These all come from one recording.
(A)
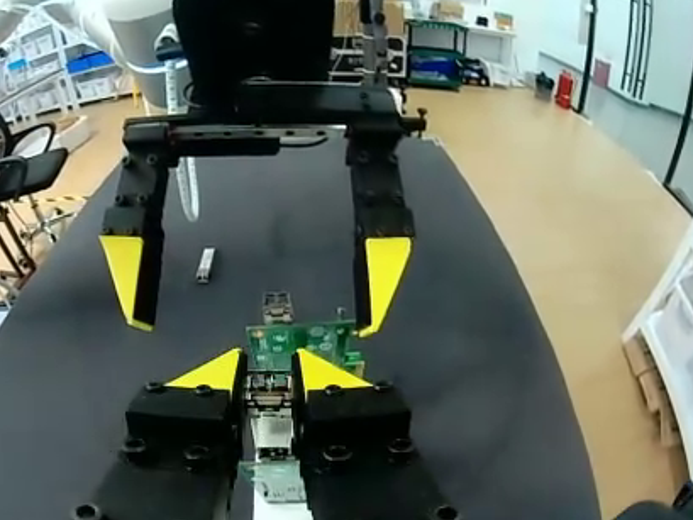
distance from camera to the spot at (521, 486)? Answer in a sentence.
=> Measured from the camera, the spot at (521, 486) is 23.7 centimetres away.
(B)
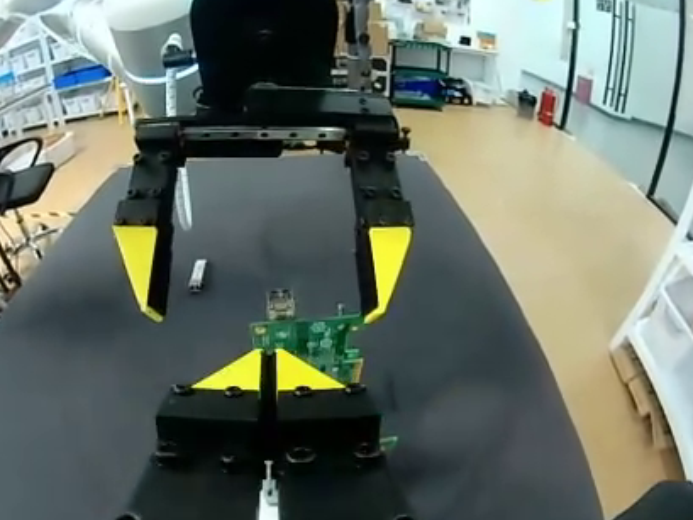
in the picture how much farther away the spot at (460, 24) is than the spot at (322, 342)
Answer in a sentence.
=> The distance from the camera to the spot at (460, 24) exceeds that to the spot at (322, 342) by 321.3 centimetres.
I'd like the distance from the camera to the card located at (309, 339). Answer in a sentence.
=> The card located at (309, 339) lies at roughly 20.5 centimetres from the camera.
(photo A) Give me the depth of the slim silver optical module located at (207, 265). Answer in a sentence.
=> The distance from the camera to the slim silver optical module located at (207, 265) is 41.2 centimetres.
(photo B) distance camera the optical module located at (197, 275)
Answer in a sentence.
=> The distance from the camera to the optical module located at (197, 275) is 41.2 centimetres.
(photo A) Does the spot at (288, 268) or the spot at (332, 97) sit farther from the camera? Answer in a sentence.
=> Comparing the spot at (332, 97) and the spot at (288, 268), the more distant object is the spot at (288, 268).
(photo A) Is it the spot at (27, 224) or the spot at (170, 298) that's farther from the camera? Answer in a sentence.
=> Between the spot at (27, 224) and the spot at (170, 298), the greater distance from the camera belongs to the spot at (27, 224).
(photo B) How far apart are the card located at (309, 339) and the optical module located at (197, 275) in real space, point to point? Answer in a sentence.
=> Measured in 3D, the distance from the card located at (309, 339) to the optical module located at (197, 275) is 26.3 centimetres.
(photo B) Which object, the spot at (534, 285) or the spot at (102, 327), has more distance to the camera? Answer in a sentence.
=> As for the spot at (534, 285) and the spot at (102, 327), the farther away is the spot at (534, 285).
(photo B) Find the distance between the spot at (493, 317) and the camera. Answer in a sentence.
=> Looking through the camera, the spot at (493, 317) is about 39.7 centimetres away.
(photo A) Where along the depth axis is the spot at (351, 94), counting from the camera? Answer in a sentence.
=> The z-distance from the camera to the spot at (351, 94) is 15.6 centimetres.
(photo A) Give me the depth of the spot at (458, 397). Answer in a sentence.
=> The z-distance from the camera to the spot at (458, 397) is 30.9 centimetres.
